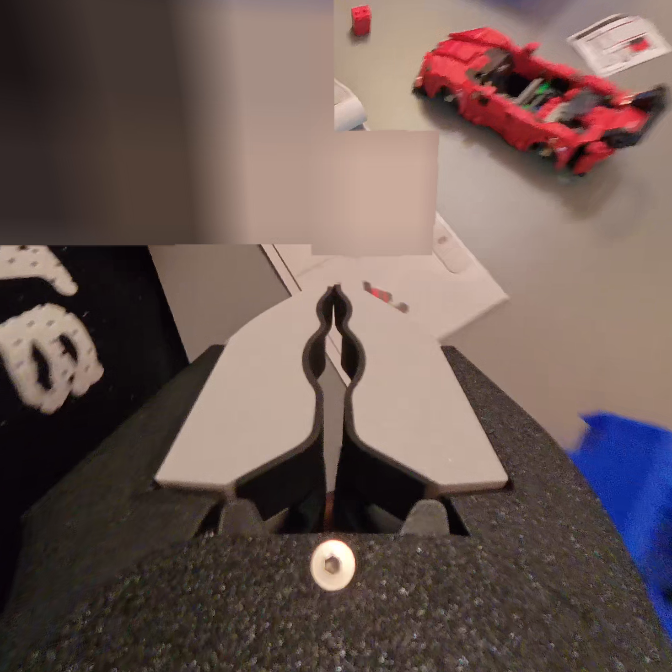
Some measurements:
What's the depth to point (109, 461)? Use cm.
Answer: 6.9 cm from the camera.
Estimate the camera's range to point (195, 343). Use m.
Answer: Its depth is about 0.258 m.
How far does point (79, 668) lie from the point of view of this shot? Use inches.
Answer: I'd say 1.7 in.
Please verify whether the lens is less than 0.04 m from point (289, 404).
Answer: Nope.
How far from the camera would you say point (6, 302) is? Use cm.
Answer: Close to 18.1 cm.
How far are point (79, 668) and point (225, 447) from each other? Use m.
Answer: roughly 0.033 m
